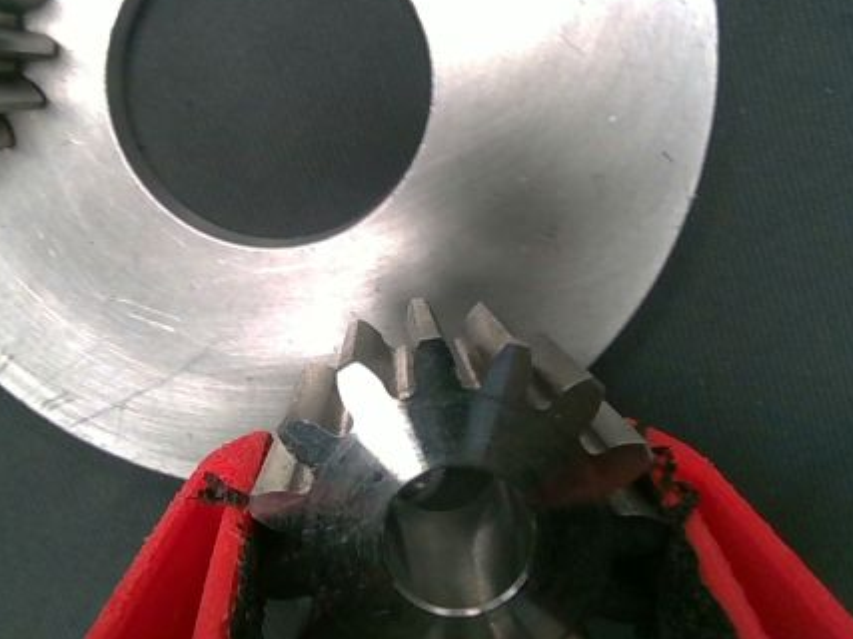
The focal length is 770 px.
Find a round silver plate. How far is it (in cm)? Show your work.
Pixel: (154, 336)
Edge pixels: (14, 126), (708, 126)
Size in the image = 708 - 14 = 694 px
True size ~ 10.9 cm
Depth = focal length * true size / size in the image = 770 * 10.9 / 694 = 12.1 cm
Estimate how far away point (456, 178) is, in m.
0.123
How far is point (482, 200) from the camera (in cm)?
12.3
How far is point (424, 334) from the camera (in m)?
0.088
